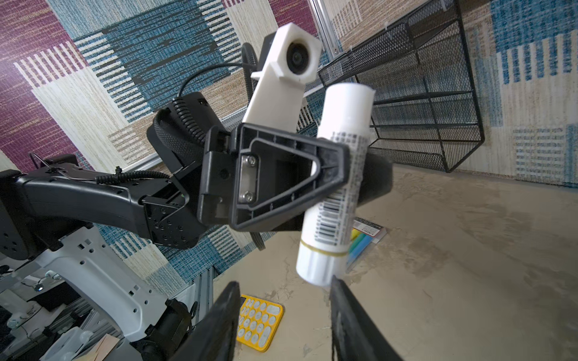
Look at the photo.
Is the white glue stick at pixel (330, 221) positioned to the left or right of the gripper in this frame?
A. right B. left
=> A
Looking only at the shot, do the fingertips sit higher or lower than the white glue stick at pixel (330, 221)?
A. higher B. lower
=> B
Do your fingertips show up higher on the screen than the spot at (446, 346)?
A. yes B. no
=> A
